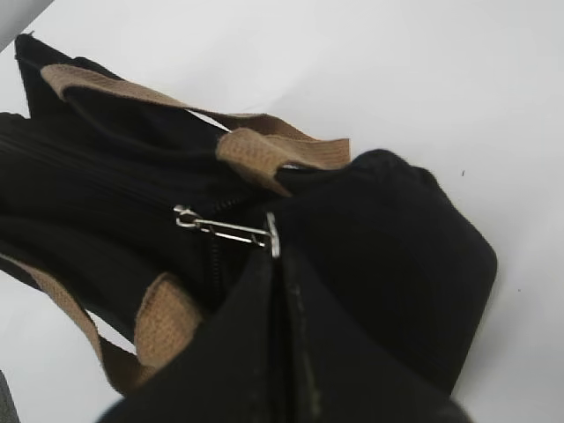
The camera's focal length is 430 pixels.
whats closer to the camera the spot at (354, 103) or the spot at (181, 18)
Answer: The spot at (354, 103).
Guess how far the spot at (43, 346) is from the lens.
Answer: 38.3 cm.
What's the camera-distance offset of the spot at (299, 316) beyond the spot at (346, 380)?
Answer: 2.1 cm.
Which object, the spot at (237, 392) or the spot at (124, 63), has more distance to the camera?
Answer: The spot at (124, 63).
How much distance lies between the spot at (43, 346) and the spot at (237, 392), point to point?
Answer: 39.6 cm.
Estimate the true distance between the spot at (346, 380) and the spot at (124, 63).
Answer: 48.2 cm.
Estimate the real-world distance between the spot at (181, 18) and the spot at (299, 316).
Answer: 44.7 cm.
